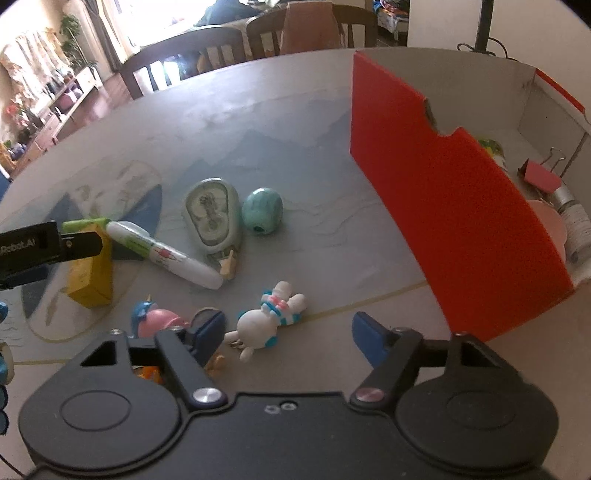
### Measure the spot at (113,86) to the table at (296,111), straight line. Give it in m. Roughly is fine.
approximately 4.19m

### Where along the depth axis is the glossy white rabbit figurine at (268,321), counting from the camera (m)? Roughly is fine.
approximately 0.16m

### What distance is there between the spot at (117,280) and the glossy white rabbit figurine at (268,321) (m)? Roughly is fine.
approximately 0.15m

